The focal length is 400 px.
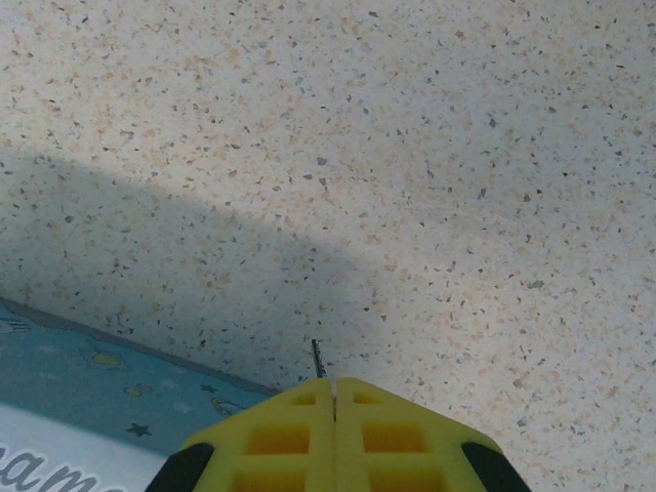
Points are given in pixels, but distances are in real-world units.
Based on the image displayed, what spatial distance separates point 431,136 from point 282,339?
11.0 cm

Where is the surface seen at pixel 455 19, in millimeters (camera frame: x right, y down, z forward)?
(56, -103, 178)

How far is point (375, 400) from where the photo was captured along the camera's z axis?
79 millimetres

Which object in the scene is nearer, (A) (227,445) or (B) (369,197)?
(A) (227,445)

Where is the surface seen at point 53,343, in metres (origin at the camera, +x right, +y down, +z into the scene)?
(-0.094, 0.032, 0.135)

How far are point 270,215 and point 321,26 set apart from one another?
0.087 meters

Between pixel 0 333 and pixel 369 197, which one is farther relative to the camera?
pixel 369 197

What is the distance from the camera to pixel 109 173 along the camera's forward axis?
0.170 meters

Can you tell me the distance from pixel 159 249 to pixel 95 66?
0.084m

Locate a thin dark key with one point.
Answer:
(319, 358)

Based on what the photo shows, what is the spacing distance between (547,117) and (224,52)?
0.479ft

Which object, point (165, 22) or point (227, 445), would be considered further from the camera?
point (165, 22)

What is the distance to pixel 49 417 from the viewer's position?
93 mm

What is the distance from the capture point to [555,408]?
17.6 cm

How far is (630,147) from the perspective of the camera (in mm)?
180

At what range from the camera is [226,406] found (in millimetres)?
136

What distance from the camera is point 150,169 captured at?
0.171m

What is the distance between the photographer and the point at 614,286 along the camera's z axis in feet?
0.585
